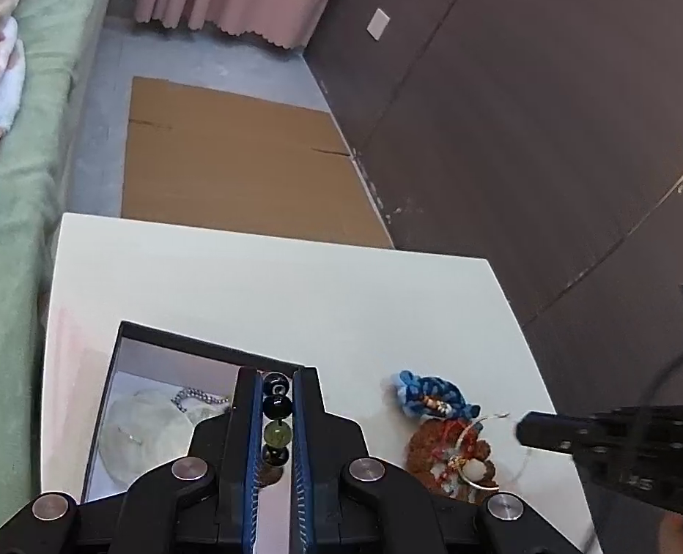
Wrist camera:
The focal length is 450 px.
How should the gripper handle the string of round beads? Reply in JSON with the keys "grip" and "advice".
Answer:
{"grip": "gentle", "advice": "Hold the beads lightly but securely, move slowly, and lower them before letting go."}
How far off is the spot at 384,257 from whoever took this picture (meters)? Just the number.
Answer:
0.436
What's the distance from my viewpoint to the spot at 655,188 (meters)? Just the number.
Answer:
0.614
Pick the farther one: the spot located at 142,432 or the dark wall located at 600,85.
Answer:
dark wall
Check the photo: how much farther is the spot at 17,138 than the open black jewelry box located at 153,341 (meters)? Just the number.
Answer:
0.095
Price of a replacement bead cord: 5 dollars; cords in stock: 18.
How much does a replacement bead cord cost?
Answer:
5 dollars
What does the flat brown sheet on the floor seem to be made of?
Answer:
Cardboard
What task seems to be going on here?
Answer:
Sorting or putting away jewelry
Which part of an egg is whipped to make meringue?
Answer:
The egg white
